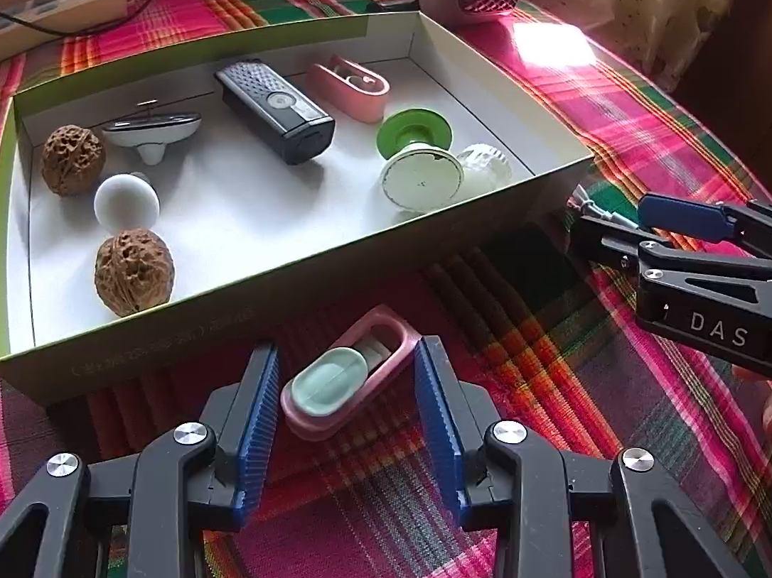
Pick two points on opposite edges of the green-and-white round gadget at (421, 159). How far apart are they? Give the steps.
Actual size ≈ 2.6 cm
Endpoints: (382, 171), (448, 151)
Apparent size = √((448 − 382)² + (171 − 151)²) = 69 px
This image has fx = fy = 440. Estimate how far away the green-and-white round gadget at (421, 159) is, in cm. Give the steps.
Depth = focal length × actual size ÷ apparent size = 440 × 2.6 ÷ 69 = 16.6 cm
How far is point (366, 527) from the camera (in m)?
0.106
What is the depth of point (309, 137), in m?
0.182
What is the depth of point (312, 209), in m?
0.178
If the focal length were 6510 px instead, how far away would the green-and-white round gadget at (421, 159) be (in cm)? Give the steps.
Depth = focal length × actual size ÷ apparent size = 6510 × 2.6 ÷ 69 = 245.3 cm
